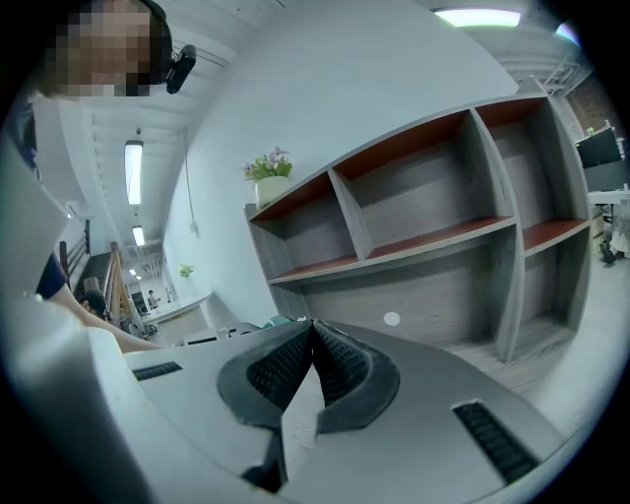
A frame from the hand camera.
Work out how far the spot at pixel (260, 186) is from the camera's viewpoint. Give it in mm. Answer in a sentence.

The range from the camera to the spot at pixel (260, 186) is 395 mm.

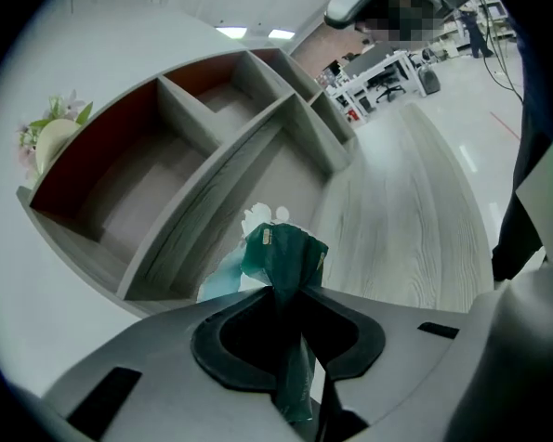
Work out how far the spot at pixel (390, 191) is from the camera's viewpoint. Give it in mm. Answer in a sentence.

The range from the camera to the spot at pixel (390, 191) is 292 mm.

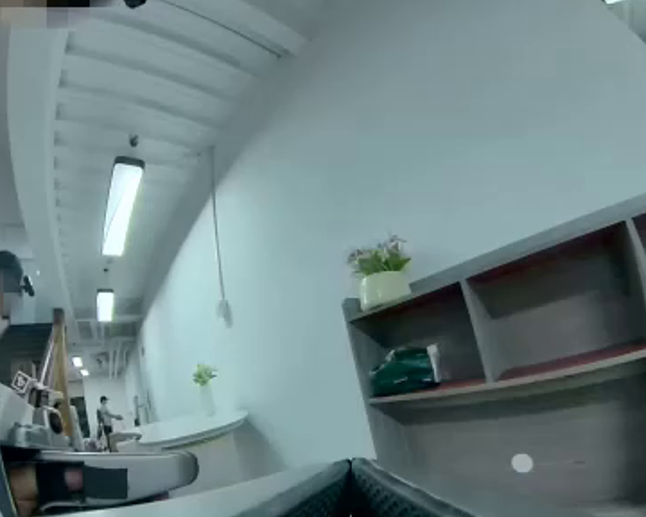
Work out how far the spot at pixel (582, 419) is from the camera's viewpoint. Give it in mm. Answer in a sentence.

The range from the camera to the spot at pixel (582, 419) is 332 mm.

